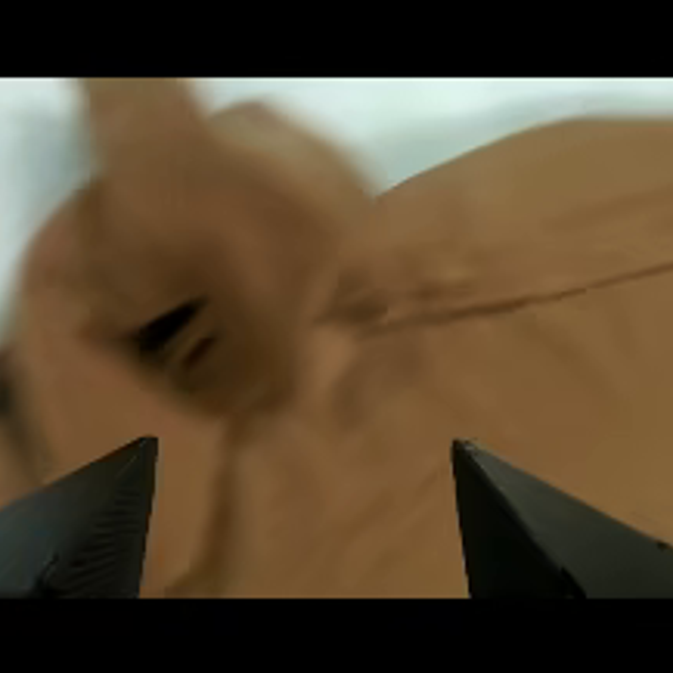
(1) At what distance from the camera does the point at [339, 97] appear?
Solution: 35.2 cm
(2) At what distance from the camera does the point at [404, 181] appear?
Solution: 35.9 cm
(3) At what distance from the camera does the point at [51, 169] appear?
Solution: 28.9 cm
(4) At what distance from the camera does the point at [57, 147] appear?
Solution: 29.0 cm
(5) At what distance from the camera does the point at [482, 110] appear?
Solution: 37.9 cm
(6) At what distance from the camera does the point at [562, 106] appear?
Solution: 40.1 cm
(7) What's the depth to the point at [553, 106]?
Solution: 39.9 cm
